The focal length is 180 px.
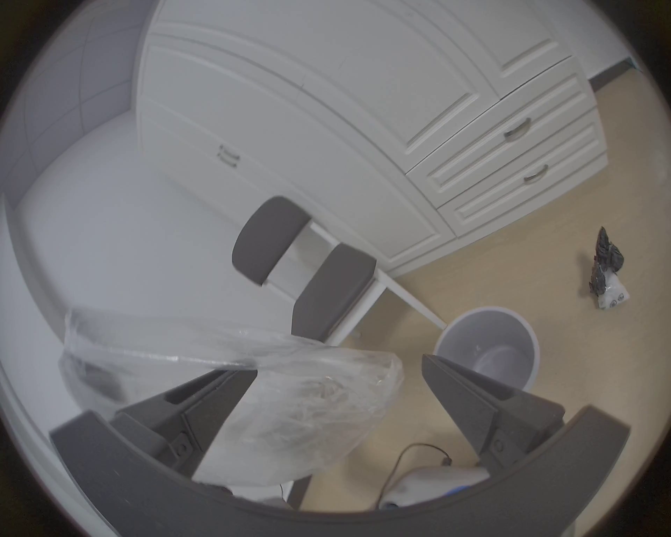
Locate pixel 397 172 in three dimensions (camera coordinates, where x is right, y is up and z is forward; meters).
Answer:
(0.214, 0.330, 0.560)

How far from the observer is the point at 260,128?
528 millimetres

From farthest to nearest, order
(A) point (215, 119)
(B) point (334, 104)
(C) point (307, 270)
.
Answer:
(C) point (307, 270), (A) point (215, 119), (B) point (334, 104)

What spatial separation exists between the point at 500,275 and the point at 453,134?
50.1cm

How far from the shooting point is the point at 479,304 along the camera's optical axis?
0.539 metres

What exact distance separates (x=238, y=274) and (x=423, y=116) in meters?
1.118

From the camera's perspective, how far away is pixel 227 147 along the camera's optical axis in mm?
602

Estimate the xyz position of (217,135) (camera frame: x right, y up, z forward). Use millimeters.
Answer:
(-489, 554, 561)

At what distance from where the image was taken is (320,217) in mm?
809

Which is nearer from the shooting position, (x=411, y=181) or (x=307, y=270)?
(x=411, y=181)

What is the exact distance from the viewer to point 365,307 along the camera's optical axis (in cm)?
49.4

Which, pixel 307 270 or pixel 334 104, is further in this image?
pixel 307 270

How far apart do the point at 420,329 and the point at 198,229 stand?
4.114ft

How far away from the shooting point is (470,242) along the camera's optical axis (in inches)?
27.08

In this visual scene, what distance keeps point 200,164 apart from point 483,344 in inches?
52.69

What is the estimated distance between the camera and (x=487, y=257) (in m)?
0.594

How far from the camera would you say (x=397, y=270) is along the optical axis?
96.3 cm

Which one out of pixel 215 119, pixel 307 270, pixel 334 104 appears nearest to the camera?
pixel 334 104

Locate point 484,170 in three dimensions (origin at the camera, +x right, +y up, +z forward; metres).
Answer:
(0.490, 0.325, 0.445)

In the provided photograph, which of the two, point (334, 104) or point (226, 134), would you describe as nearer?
point (334, 104)

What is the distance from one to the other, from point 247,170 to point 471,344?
102.2cm

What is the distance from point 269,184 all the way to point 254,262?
0.345 m

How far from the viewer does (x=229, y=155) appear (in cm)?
63.0
